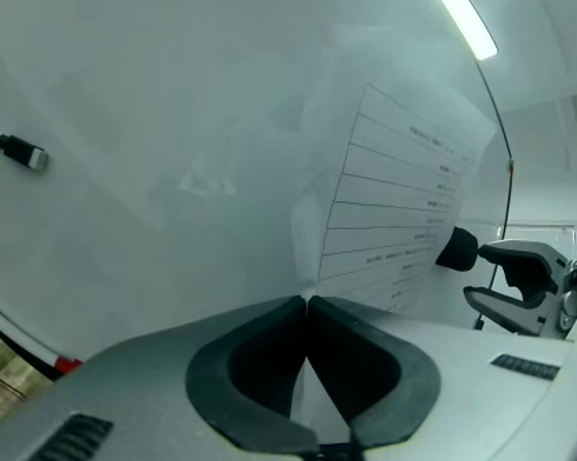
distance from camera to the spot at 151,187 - 0.12 meters.
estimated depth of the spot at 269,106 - 0.14 meters.
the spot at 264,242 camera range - 0.15 meters.
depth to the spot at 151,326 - 0.13 meters.
